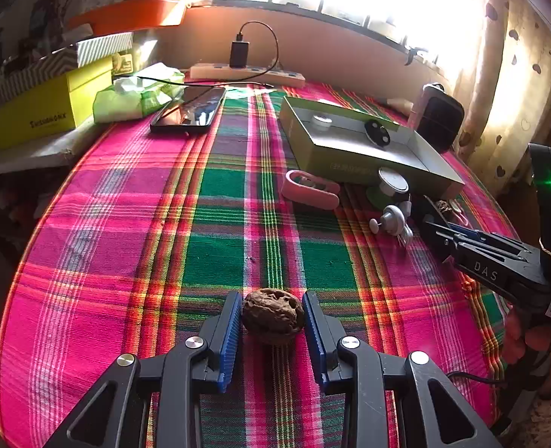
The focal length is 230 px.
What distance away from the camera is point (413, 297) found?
148 millimetres

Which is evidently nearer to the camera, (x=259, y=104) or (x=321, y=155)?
(x=321, y=155)

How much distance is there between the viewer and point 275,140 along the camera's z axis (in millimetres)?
256

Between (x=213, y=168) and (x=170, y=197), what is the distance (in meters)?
0.05

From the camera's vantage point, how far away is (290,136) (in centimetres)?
25.1

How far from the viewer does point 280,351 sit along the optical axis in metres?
0.11

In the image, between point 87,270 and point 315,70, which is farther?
point 315,70

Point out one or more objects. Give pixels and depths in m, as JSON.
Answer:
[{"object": "brown walnut", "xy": [273, 316], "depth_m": 0.097}]

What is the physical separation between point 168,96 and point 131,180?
0.603 feet

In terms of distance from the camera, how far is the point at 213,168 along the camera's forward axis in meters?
0.20

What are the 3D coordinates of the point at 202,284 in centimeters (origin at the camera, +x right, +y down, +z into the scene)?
(-4.3, 3.5, 13.0)

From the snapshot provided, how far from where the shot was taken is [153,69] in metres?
0.27

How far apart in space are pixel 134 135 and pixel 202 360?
0.26 metres

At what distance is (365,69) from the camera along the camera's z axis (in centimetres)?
55.1

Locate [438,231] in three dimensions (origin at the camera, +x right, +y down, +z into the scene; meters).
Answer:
(0.150, 0.004, 0.176)

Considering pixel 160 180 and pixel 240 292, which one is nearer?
pixel 240 292

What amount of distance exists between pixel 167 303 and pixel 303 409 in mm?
94

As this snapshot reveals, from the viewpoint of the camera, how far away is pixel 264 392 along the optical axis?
94 mm
